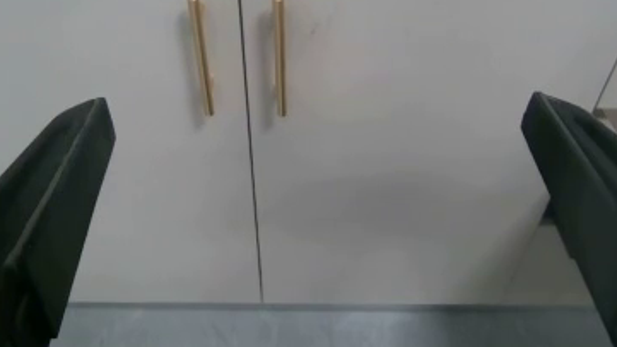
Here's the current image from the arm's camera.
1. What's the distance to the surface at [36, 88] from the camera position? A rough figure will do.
approximately 24 in
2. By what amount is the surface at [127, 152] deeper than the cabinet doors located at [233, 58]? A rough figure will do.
approximately 4 in
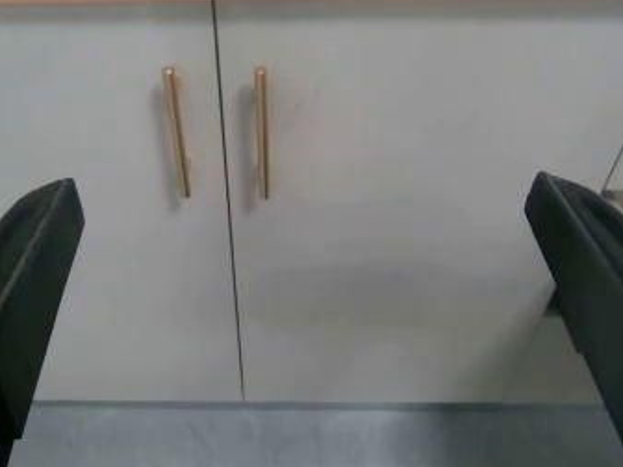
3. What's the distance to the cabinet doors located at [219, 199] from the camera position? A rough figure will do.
approximately 26 in
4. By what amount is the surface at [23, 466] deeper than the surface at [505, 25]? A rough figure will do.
approximately 18 in
